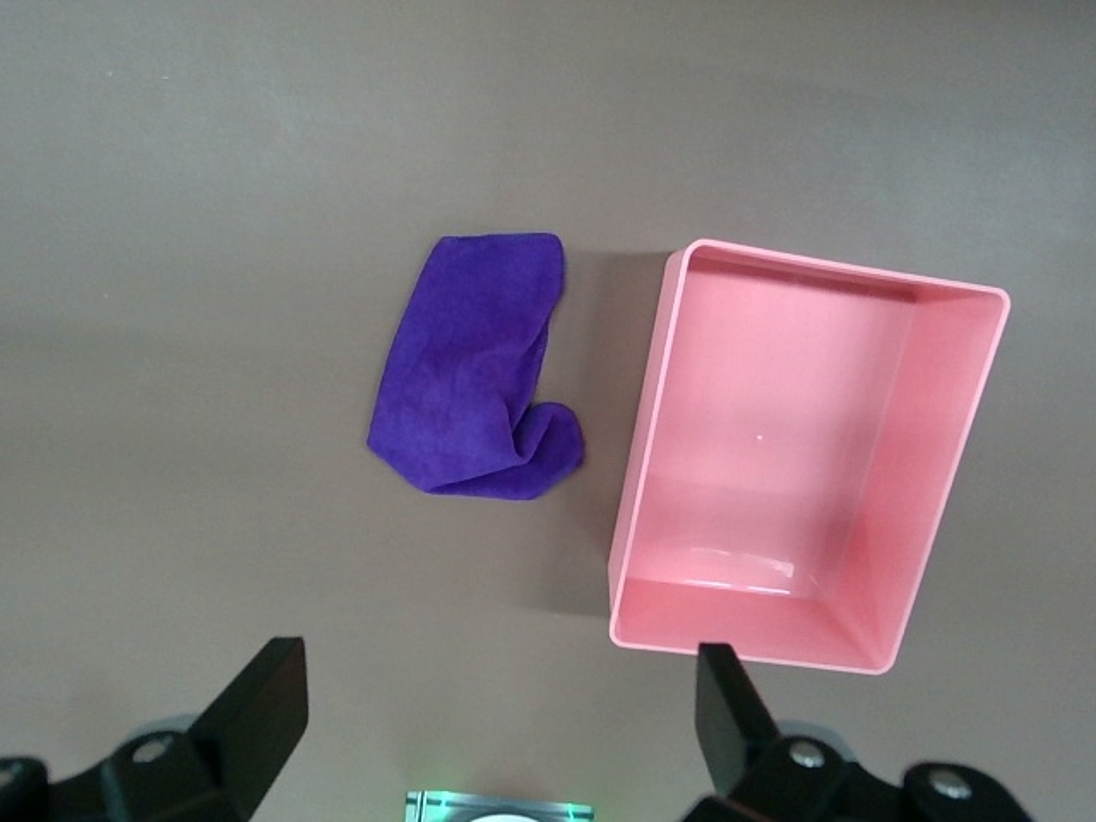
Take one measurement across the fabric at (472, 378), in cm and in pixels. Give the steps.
Physical size ≈ 22.5 cm
Endpoints: (466, 236), (477, 496)
Size in the image = √((477 - 466)² + (496 - 236)²) = 260 px
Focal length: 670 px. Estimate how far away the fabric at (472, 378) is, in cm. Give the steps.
Distance from the camera = focal length · physical size / size in the image = 670 · 22.5 / 260 = 58.0 cm
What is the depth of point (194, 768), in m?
0.103
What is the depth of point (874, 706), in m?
0.674
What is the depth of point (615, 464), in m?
0.599
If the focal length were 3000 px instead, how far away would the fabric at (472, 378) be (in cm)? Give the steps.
Distance from the camera = focal length · physical size / size in the image = 3000 · 22.5 / 260 = 259.6 cm
